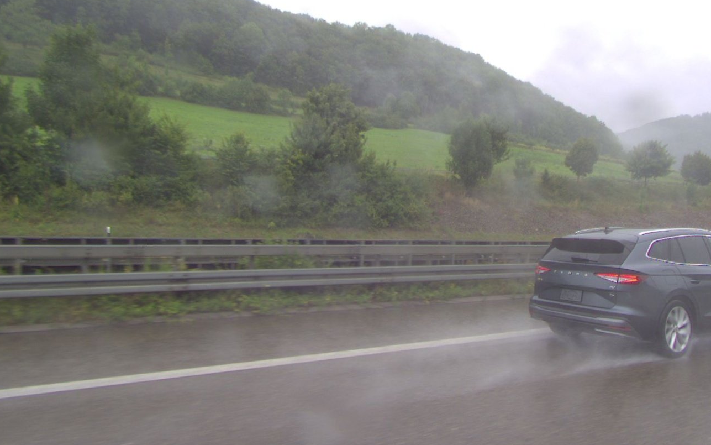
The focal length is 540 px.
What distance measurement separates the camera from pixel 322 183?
36778mm

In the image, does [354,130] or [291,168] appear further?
[354,130]

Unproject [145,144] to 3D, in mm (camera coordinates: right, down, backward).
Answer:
(-12306, -4390, -32588)

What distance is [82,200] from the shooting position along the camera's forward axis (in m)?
29.6

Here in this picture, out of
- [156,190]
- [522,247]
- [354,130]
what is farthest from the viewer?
[354,130]

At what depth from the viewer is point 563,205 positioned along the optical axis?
53.2 m

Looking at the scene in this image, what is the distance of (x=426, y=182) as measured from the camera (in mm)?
46802

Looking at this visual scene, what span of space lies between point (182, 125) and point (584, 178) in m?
49.0

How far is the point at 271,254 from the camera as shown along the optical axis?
10204 mm

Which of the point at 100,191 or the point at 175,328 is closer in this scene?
the point at 175,328

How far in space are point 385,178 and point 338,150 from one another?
12.9 feet

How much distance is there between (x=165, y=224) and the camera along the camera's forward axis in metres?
30.5

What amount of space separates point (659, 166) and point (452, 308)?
7264 centimetres

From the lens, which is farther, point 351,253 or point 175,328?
point 351,253

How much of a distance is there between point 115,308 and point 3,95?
27779mm

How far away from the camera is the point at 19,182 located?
29.0m

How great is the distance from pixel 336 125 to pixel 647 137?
1923 inches

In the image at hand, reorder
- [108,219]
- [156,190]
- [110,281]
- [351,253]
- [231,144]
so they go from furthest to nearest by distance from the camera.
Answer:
[231,144] → [156,190] → [108,219] → [351,253] → [110,281]

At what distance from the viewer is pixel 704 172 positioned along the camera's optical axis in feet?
253

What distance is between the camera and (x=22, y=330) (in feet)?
26.5

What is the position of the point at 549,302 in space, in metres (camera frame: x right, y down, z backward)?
(1.99, 0.78, -5.47)

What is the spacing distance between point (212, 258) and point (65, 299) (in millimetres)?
2753

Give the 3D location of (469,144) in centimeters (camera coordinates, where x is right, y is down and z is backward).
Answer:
(977, -640, -4600)
